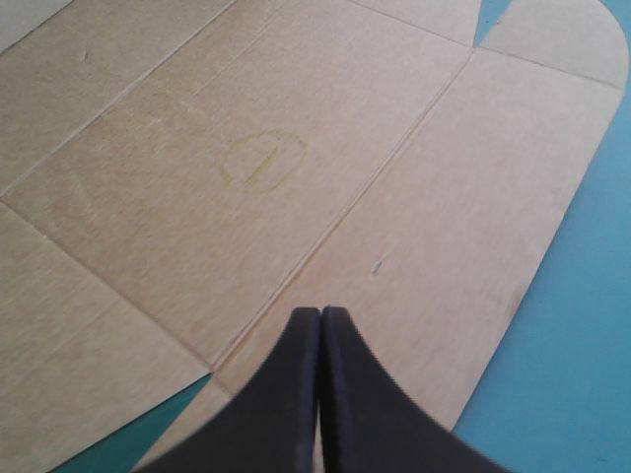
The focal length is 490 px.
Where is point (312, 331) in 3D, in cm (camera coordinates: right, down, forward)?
(-0.1, 2.5, 10.3)

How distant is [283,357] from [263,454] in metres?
0.03

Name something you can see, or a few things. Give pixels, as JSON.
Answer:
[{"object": "flat panel", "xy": [297, 197]}]

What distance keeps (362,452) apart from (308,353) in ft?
0.10

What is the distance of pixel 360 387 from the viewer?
83 mm

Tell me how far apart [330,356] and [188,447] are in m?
0.04

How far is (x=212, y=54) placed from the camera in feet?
1.21

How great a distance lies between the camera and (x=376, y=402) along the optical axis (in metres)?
0.08

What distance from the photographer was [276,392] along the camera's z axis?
81 millimetres

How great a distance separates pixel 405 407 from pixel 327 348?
0.02 metres

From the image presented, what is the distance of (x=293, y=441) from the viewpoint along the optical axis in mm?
66

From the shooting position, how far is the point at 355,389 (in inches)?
3.22

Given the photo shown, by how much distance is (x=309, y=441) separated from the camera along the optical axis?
0.222 feet

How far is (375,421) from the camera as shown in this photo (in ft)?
0.24

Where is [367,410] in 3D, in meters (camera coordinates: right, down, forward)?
(0.008, 0.030, 0.076)
